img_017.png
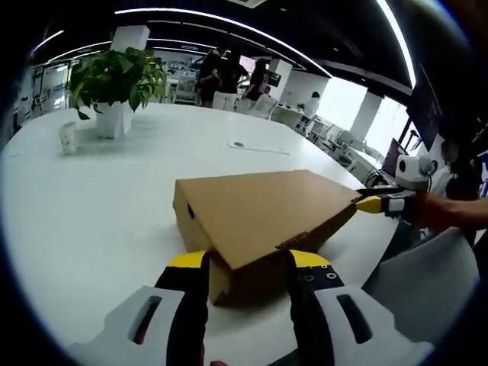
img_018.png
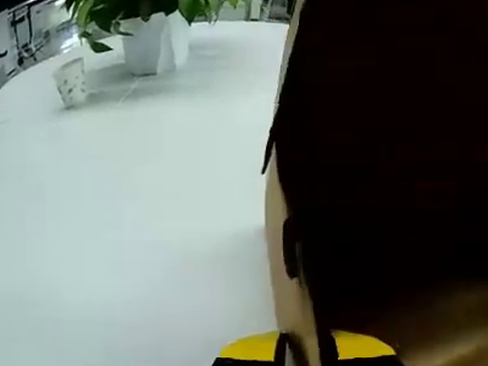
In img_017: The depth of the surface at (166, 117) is 645 mm.
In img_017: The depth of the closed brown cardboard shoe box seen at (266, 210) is 164 mm.
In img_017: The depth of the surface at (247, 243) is 116 mm.
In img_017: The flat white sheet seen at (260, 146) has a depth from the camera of 669 mm.
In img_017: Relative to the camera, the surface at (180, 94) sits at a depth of 2536 mm.
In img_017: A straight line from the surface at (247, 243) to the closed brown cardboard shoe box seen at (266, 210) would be 54 mm long.
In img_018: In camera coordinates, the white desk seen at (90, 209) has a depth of 236 mm.
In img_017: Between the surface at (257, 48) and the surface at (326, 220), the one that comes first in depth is the surface at (326, 220).
